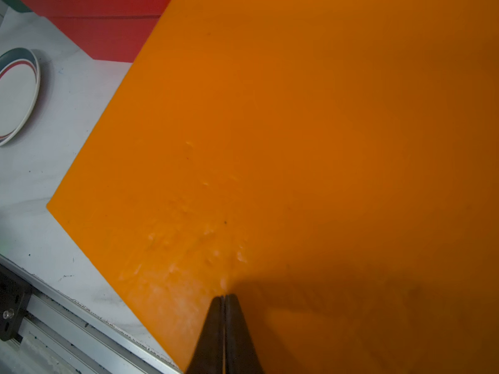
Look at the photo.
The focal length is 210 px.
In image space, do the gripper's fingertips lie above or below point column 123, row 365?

Above

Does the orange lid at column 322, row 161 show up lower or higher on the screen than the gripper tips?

Higher

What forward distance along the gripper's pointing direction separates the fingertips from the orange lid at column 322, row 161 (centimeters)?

~2.5 centimeters

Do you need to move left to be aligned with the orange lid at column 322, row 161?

No

